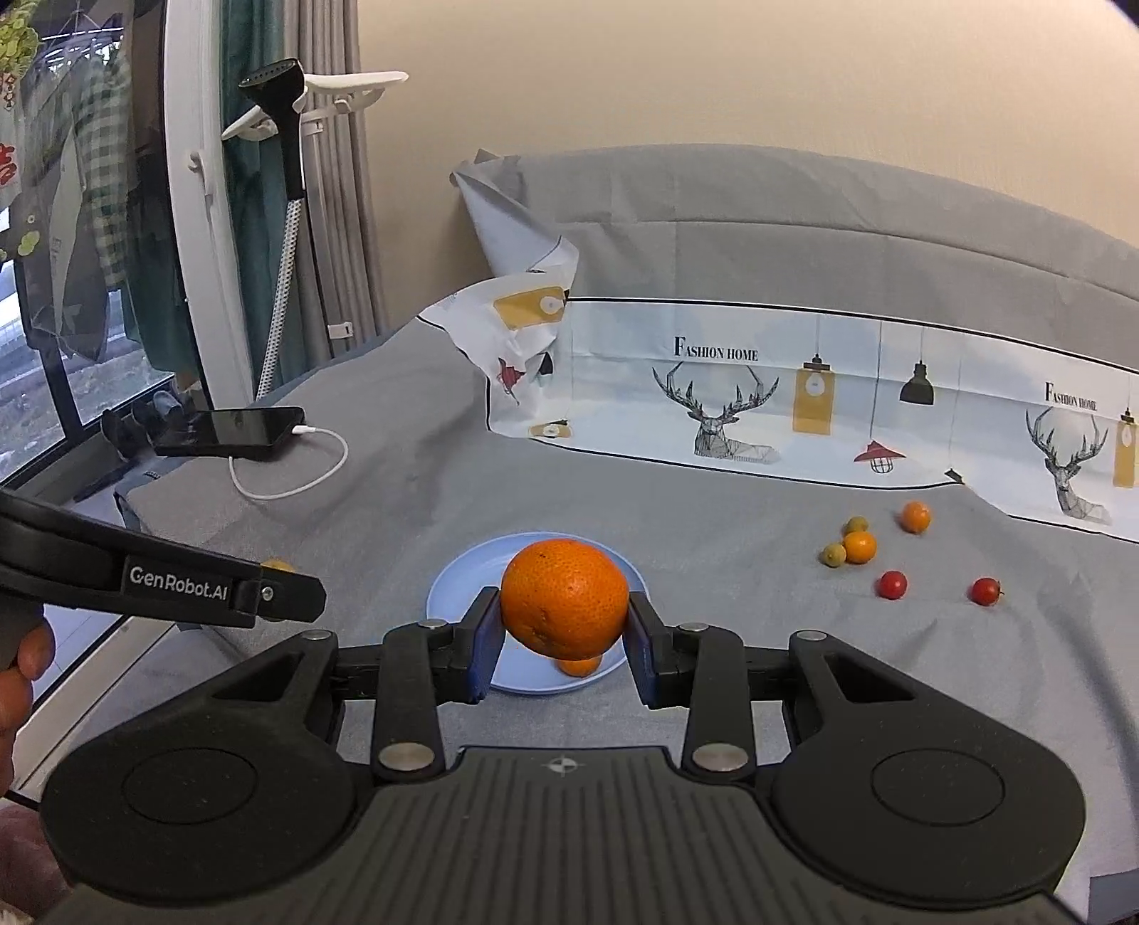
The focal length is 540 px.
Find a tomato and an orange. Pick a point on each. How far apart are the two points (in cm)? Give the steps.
Tomato: at (891, 585), depth ≈ 44.8 cm
Orange: at (563, 598), depth ≈ 12.0 cm
Gap across the image ≈ 33.1 cm
Depth gap = 44.8 − 12.0 = 32.8 cm
Total distance = √(gap across the image² + depth gap²) = √(33.1² + 32.8²) = 46.6 cm
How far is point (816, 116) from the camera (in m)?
0.66
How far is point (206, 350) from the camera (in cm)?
98.2
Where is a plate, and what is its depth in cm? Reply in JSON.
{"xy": [524, 672], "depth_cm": 40.7}
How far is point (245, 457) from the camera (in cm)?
40.9
